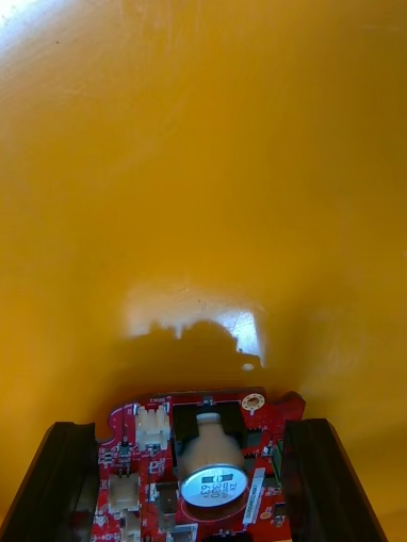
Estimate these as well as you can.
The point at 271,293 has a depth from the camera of 10.4 cm.
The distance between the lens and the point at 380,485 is 13.9 cm.
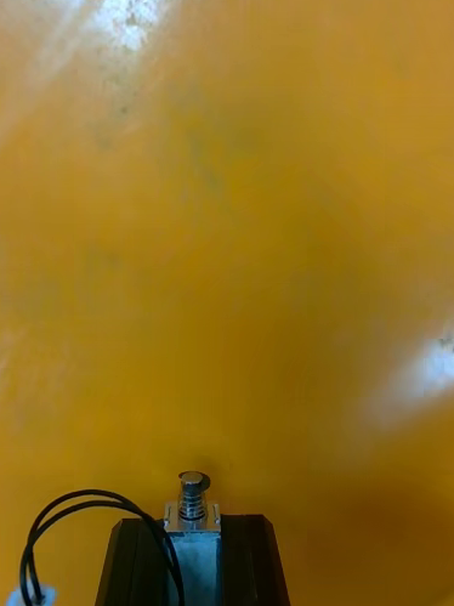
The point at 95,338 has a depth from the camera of 10.0 cm.
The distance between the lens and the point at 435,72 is 8.8 cm.
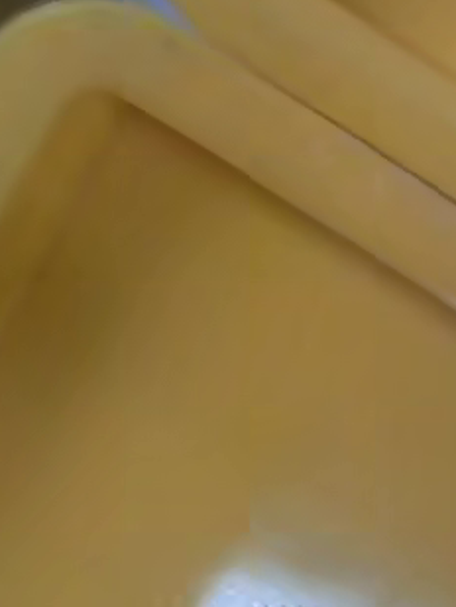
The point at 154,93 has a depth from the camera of 12.5 cm.
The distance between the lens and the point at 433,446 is 22.3 cm.
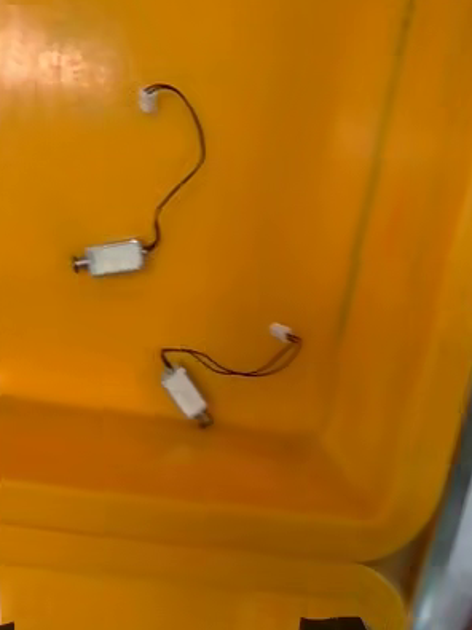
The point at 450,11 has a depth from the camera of 22.2 cm.
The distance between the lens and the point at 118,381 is 25.6 cm.
